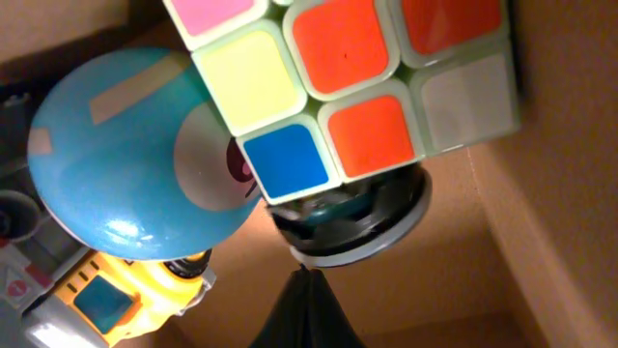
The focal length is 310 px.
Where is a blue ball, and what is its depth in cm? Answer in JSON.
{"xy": [145, 182], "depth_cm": 6.7}
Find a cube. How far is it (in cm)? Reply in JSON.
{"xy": [245, 66], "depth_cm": 6.1}
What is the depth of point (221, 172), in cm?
7.5
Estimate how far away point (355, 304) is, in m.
0.166
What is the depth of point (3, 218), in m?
0.085
